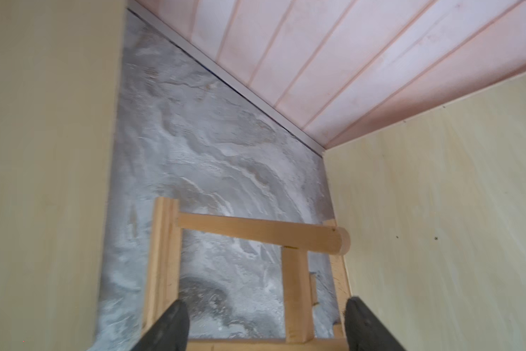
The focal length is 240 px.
What's the distance from the claw tips to the separate wooden strip near (x=314, y=238) in centimetres? Estimated at 8.9 cm.
What's the distance from the claw tips to the plywood board near (x=476, y=195) in centimetres? Estimated at 33.1 cm.
